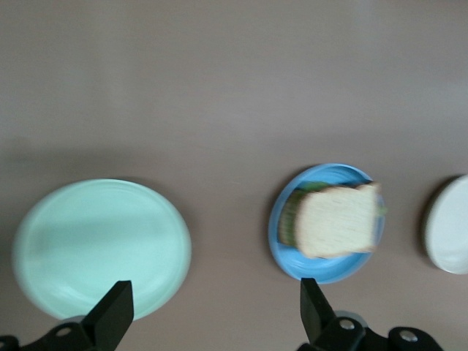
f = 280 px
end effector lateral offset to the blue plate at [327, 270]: 6 inches to the right
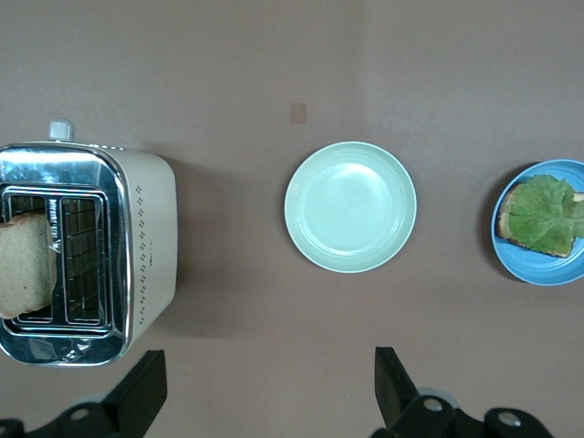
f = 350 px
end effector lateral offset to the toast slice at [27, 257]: 11 inches to the left
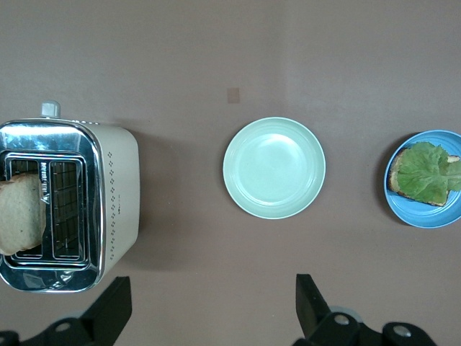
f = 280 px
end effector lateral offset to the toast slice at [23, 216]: 11 inches to the left
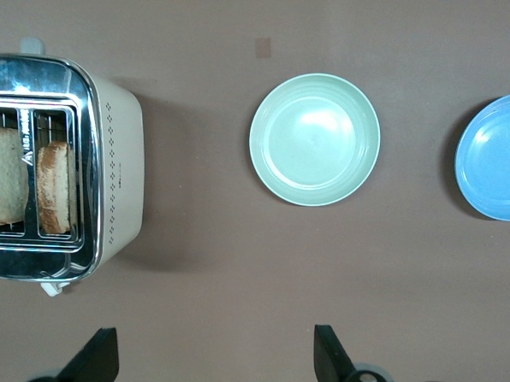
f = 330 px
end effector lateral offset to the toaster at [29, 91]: 8 inches to the left
